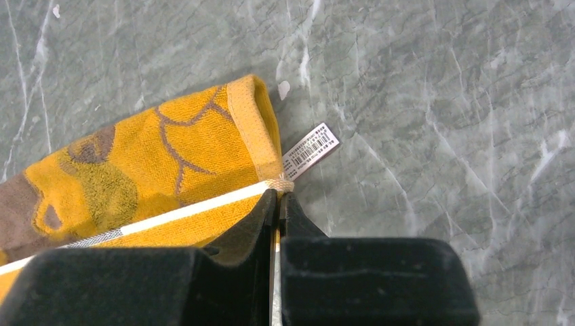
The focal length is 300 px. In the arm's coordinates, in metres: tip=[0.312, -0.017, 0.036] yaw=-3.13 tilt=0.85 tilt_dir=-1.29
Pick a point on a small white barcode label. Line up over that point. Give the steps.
Small white barcode label: at (310, 150)
Going straight down, the gripper lands at: (298, 189)
Error right in the picture ≈ 0.008 m
Error up in the picture ≈ 0.023 m
Picture right, in the arm's axes = (cos(yaw), sin(yaw)) = (cos(-3.13), sin(-3.13)) = (-1.000, -0.012)
Picture up, in the arm's axes = (-sin(yaw), cos(yaw)) = (0.012, -1.000)
Move = error right × picture right + error up × picture up = 0.008 × (-1.000, -0.012) + 0.023 × (0.012, -1.000) = (-0.008, -0.023) m
Target = tip + move = (0.312, -0.017) + (-0.008, -0.023) = (0.304, -0.040) m
Distance to move = √((-0.008)² + (-0.023)²) = 0.024 m
Lined up before moving (within 0.02 m)? 0.024 ≥ 0.02, so no
